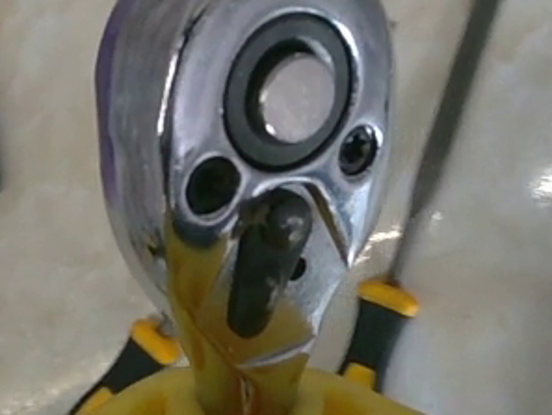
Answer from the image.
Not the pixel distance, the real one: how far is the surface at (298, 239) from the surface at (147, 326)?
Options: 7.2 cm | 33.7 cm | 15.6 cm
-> 15.6 cm
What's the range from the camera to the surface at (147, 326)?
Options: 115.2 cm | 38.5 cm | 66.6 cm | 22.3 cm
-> 22.3 cm
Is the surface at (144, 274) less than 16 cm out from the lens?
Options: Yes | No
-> Yes
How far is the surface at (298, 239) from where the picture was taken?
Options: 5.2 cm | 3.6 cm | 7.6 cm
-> 7.6 cm
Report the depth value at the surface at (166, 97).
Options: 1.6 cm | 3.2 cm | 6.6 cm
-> 6.6 cm
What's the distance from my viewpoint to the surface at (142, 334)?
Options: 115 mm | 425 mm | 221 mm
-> 221 mm
